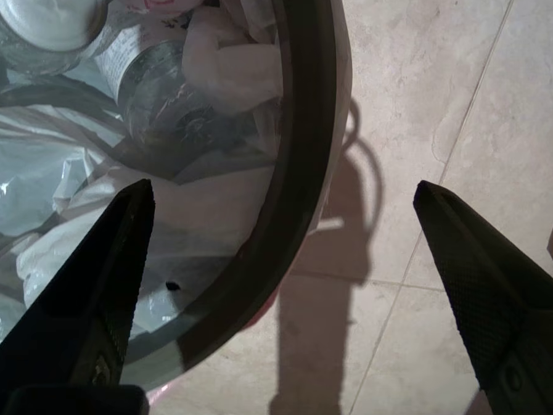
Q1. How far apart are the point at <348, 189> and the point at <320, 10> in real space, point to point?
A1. About 0.332 m, straight-line.

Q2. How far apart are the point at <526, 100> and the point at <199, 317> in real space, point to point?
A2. About 0.409 m, straight-line.

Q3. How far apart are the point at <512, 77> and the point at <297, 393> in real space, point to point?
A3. About 0.466 m, straight-line.

